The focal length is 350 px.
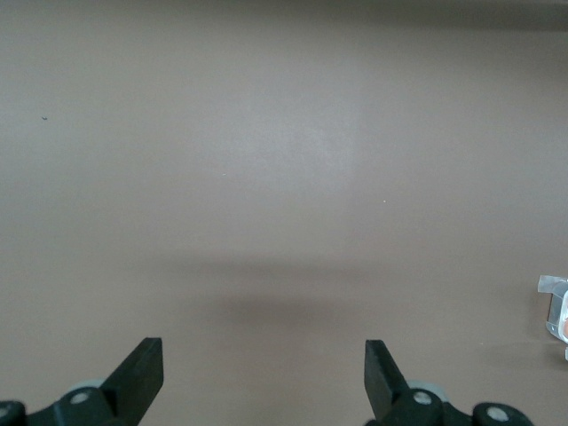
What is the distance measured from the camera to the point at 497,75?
56.8cm

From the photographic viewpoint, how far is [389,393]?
0.114 meters

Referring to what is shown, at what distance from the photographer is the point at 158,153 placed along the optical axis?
57.3 cm

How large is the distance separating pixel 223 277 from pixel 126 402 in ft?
1.561

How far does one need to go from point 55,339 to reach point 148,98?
1.469 ft

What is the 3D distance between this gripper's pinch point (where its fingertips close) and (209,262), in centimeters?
44.1

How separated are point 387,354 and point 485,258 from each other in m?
0.551

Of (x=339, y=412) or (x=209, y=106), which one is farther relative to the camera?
(x=339, y=412)

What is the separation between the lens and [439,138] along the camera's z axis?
0.575m

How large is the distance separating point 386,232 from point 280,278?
0.198 m

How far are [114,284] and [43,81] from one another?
357mm

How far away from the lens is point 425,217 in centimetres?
58.5

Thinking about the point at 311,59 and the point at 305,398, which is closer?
the point at 311,59

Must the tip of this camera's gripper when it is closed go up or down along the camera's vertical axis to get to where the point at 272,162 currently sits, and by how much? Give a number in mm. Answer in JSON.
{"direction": "up", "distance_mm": 153}

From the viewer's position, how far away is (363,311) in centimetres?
59.6

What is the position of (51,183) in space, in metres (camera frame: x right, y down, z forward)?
(-0.398, -0.057, 0.575)

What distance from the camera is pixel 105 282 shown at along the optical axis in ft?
1.932

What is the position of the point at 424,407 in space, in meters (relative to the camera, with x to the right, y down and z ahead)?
(0.040, 0.055, 0.099)

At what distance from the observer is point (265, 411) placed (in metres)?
0.608

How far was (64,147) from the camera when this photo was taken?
571 mm

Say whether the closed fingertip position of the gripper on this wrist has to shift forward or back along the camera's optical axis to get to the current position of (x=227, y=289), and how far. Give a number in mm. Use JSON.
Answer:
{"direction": "forward", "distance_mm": 427}

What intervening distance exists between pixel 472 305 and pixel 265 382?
1.271 ft

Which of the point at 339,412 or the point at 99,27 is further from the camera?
the point at 339,412

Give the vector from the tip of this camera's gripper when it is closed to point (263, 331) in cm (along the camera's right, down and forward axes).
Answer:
(-3.1, 13.7, 43.3)

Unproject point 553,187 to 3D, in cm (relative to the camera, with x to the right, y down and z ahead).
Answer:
(45.6, -5.0, 58.3)
